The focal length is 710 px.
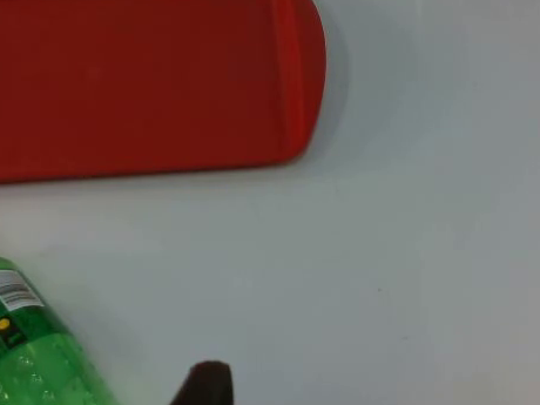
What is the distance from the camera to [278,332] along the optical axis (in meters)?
0.436

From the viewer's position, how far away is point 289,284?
459 millimetres

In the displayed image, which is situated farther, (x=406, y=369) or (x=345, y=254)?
(x=345, y=254)

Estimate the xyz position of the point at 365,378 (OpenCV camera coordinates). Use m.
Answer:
(0.055, 0.102, 0.415)

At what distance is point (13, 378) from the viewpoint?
36.4 centimetres

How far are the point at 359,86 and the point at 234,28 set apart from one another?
0.130 meters

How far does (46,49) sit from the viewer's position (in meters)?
0.622

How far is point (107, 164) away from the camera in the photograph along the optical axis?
526mm

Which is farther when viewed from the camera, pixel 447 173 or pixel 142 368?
pixel 447 173

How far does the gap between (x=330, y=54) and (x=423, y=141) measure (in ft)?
0.411

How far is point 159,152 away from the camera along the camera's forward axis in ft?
1.760

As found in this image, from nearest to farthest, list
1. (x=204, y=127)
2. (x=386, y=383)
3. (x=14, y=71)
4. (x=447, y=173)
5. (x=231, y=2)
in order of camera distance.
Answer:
(x=386, y=383)
(x=447, y=173)
(x=204, y=127)
(x=14, y=71)
(x=231, y=2)

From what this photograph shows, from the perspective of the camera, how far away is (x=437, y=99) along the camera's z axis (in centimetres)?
56.9

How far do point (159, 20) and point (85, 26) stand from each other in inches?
2.59

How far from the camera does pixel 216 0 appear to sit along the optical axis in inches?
26.03

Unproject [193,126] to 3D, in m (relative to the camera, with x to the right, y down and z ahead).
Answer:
(-0.060, -0.059, 0.554)

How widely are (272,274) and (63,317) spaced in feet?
0.443
